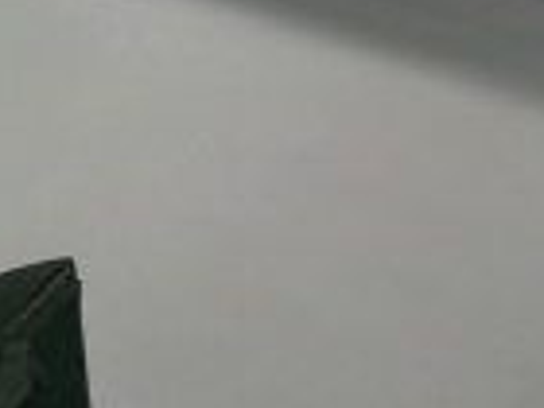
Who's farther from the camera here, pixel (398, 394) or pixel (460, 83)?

Pixel (460, 83).

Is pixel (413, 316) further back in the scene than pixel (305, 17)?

No.

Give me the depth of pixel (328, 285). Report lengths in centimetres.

20.8 centimeters.

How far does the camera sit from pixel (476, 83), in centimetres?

23.7 centimeters.

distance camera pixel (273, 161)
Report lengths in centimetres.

23.3 centimeters.

